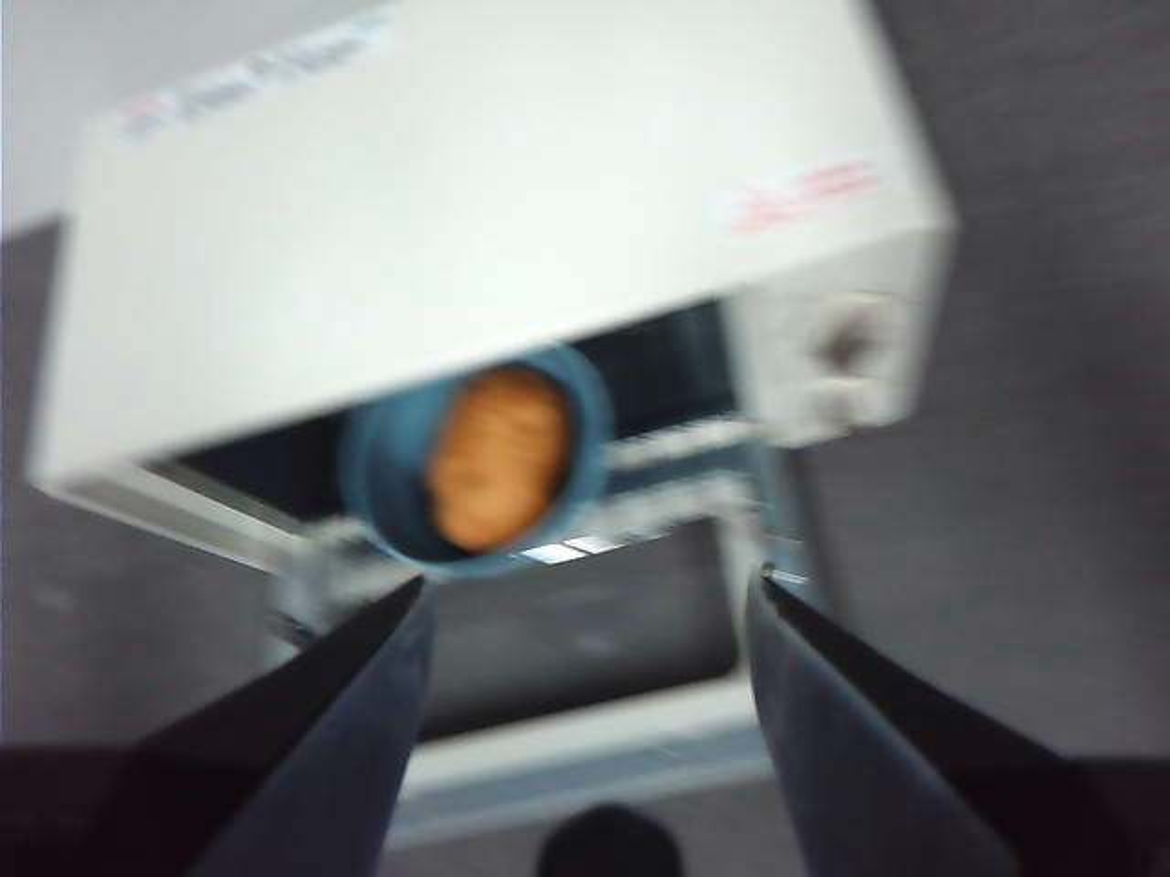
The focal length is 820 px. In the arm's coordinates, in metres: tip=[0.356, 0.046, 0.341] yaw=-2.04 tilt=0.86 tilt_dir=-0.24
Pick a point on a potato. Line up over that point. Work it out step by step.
Potato: at (496, 455)
Where the gripper would land: (750, 761)
Offset right in the picture ~ -0.092 m
Offset up in the picture ~ 0.117 m
Picture right, in the arm's axes = (cos(yaw), sin(yaw)) = (cos(-2.04), sin(-2.04)) = (-0.452, -0.892)
Picture up, in the arm's axes = (-sin(yaw), cos(yaw)) = (0.892, -0.452)
Move = offset right * picture right + offset up * picture up = -0.092 * (-0.452, -0.892) + 0.117 * (0.892, -0.452) = (0.146, 0.029) m
Goal = tip + move = (0.356, 0.046) + (0.146, 0.029) = (0.502, 0.075) m
Length of the move = sqrt(0.146**2 + 0.029**2) = 0.149 m
Already lined up (within 0.02 m)? 0.149 >= 0.02, so no
